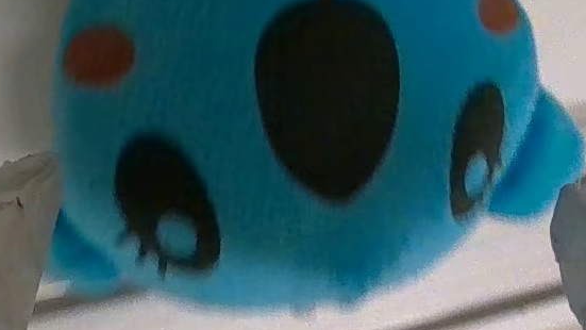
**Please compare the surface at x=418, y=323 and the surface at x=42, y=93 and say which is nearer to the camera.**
The surface at x=42, y=93.

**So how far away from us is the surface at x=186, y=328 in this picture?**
Roughly 24.0 centimeters.

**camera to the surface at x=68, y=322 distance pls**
Roughly 22.4 centimeters.

